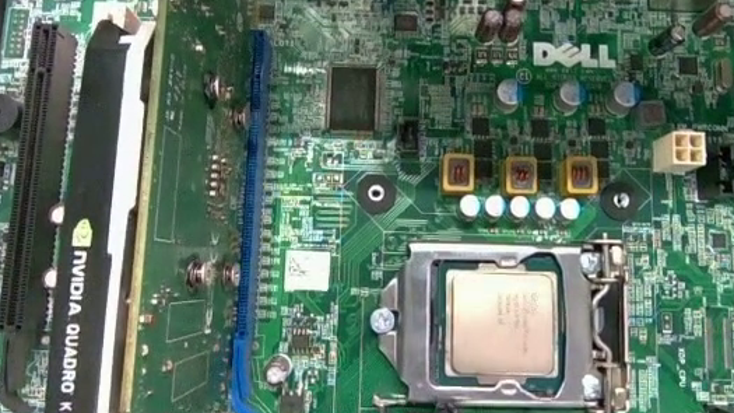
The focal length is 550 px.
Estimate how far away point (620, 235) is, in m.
0.169
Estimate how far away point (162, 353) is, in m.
0.103
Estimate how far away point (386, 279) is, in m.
0.166
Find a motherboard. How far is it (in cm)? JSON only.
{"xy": [367, 35], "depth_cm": 17.6}
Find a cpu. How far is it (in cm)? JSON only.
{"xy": [501, 324], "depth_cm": 15.9}
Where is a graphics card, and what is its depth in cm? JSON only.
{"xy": [101, 286], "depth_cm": 9.4}
